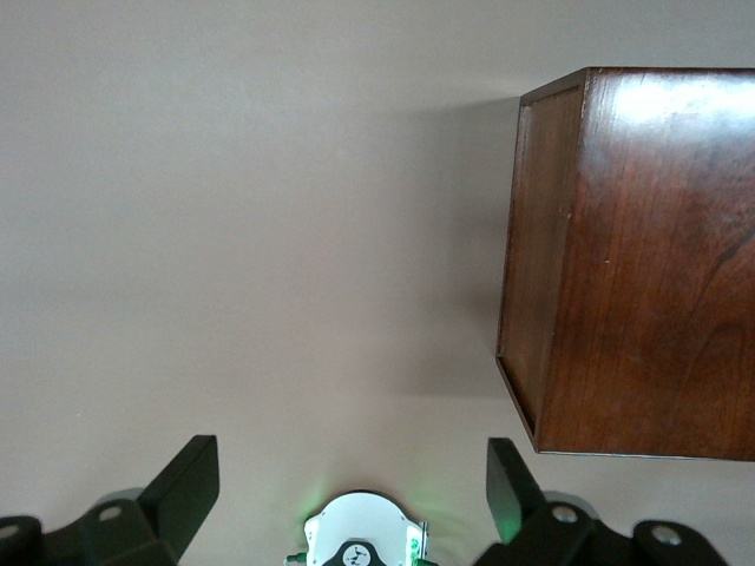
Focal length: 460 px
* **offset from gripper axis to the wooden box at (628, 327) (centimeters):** 22.8 to the right, 0.7 up
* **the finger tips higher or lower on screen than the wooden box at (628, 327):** lower
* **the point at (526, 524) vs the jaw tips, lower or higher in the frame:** lower
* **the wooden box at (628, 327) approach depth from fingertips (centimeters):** 23.9
